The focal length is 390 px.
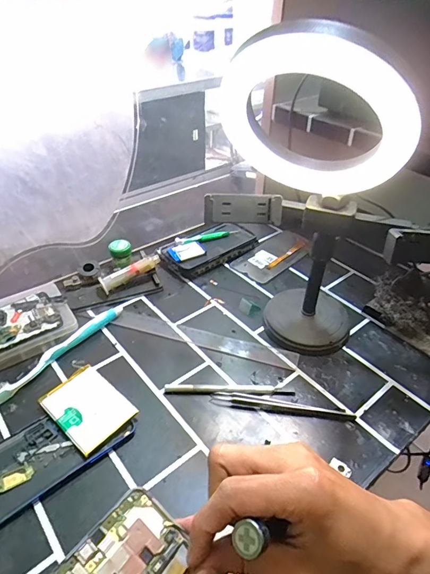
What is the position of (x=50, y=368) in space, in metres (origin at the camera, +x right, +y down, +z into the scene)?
(-0.188, 0.092, 0.446)

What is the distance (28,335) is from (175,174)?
0.302 m

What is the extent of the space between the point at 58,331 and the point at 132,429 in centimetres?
15.7

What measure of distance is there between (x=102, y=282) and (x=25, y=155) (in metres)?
0.176

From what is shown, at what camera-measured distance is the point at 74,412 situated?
387 millimetres

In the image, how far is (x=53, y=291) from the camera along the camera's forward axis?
509 millimetres

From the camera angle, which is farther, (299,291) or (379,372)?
(299,291)

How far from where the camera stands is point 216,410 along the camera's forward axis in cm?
40.6

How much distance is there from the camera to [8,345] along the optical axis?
0.438m

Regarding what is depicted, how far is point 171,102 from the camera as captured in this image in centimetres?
52.2

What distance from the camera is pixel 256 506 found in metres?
0.199

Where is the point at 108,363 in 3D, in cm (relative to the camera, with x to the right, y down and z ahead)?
(-12.2, 8.7, 44.5)

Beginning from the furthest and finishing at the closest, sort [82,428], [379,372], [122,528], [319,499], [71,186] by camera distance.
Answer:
[71,186] > [379,372] > [82,428] > [122,528] > [319,499]

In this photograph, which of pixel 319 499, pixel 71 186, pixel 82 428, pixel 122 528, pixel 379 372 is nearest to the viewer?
pixel 319 499

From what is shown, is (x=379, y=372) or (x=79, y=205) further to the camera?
(x=79, y=205)

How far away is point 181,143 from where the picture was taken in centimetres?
55.7

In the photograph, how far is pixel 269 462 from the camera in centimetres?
22.3

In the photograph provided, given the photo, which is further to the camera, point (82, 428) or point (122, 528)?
point (82, 428)

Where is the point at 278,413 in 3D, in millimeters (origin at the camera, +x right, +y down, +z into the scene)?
(65, 130, 401)

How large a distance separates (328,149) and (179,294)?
0.947 feet

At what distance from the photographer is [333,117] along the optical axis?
0.498 m

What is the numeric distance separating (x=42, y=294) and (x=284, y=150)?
40.7cm

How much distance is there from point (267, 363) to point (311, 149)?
318 millimetres
